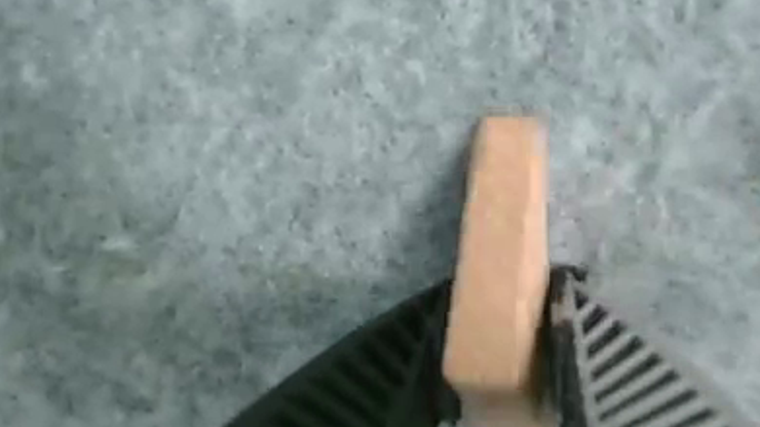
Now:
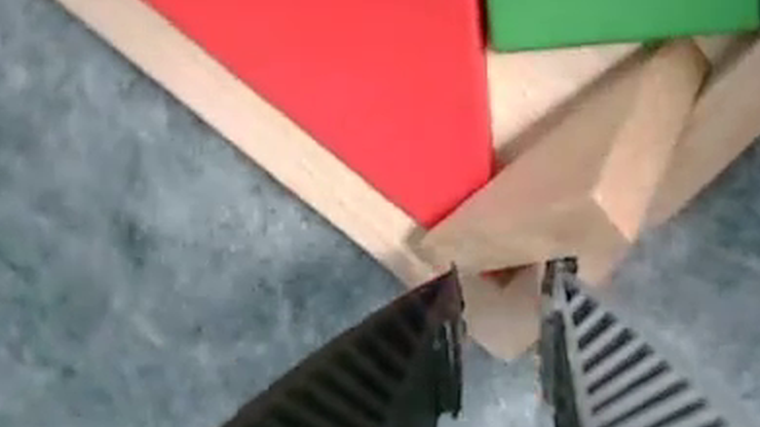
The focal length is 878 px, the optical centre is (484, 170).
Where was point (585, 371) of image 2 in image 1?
on the gripper
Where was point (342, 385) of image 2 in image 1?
on the gripper
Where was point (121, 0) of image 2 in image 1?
out of view
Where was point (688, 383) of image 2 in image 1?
on the gripper
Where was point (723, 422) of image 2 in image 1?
on the gripper
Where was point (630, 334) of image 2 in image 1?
on the gripper
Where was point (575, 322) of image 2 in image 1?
on the gripper
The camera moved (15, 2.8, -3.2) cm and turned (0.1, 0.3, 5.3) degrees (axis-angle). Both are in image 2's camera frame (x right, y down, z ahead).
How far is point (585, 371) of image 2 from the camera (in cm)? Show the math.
Match in image 1: it moves with the camera, so can't triangulate
Depth by eye ≈ 10.2 cm
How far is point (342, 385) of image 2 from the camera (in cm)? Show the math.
Match in image 1: it moves with the camera, so can't triangulate
Depth by eye ≈ 10.4 cm
